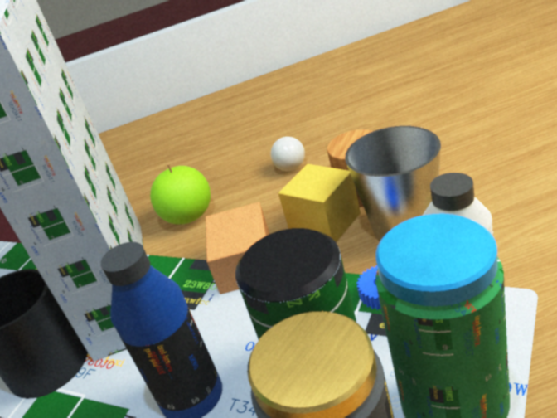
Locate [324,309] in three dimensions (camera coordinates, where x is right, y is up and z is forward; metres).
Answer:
(0.030, -0.066, 0.409)

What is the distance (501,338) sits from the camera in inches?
14.18

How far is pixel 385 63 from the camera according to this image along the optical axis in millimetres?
908

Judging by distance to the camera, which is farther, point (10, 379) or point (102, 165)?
point (102, 165)

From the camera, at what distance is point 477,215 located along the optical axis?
448 millimetres

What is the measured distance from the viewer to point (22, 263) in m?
0.707

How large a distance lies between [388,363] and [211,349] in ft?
0.492

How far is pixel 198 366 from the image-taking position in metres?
0.451

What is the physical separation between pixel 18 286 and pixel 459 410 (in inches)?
15.23

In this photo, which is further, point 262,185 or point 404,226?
point 262,185

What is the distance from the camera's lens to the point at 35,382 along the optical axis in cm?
51.8

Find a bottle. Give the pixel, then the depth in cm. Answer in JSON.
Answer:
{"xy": [161, 334], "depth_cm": 41.9}

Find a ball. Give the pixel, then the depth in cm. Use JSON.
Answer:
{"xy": [288, 153], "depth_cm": 70.2}

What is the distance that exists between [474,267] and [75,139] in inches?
13.28

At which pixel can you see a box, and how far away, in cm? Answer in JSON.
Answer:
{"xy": [33, 150], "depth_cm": 43.6}

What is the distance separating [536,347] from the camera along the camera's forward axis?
17.74 inches

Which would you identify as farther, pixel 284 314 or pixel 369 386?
pixel 284 314

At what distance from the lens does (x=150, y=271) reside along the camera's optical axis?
0.417 meters

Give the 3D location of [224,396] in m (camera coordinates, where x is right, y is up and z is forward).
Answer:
(-0.042, -0.145, 0.482)

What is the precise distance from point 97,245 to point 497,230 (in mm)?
348

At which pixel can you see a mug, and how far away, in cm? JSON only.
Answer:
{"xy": [21, 344], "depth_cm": 49.5}
